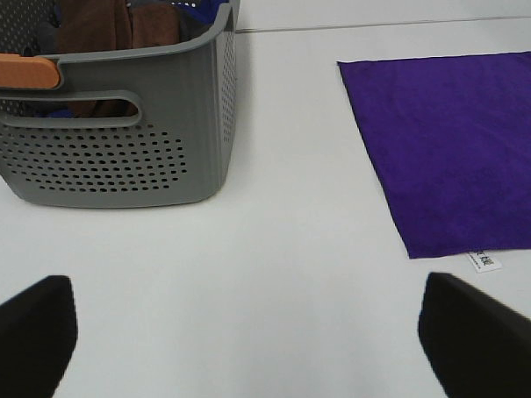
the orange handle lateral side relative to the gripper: Left
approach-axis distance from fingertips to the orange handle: 22.1 cm
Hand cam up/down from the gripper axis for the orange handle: Up
